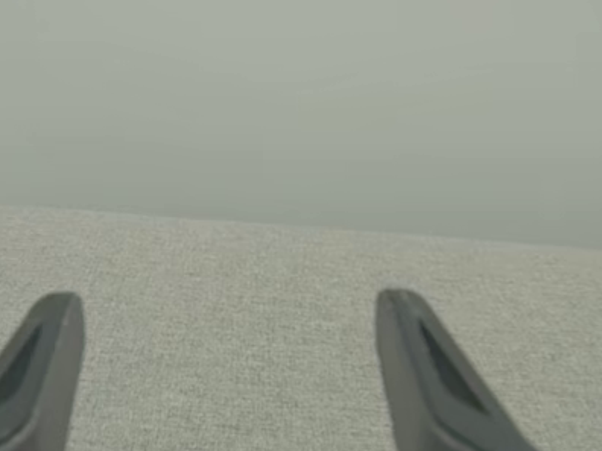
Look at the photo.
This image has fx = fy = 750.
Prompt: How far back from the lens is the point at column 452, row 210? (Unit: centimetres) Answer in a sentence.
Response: I'd say 73.1 centimeters.

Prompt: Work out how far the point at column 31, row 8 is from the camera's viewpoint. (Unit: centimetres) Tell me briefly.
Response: Close to 64.6 centimeters.

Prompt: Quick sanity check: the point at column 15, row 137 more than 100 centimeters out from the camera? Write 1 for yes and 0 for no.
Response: 0

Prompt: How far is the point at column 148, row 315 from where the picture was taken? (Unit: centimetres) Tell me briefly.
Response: 36.1 centimeters, roughly.

